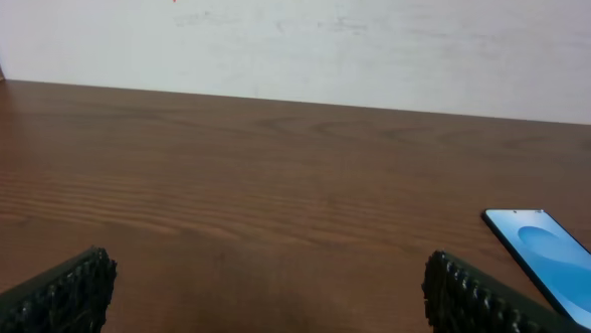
Query: How far in front of the end effector tip, along its axis, is the phone near (552, 257)?
Result: 165 millimetres.
Query: The phone near (552, 257), left or right of the fingertips, and how much?
Result: Right: 270 millimetres.
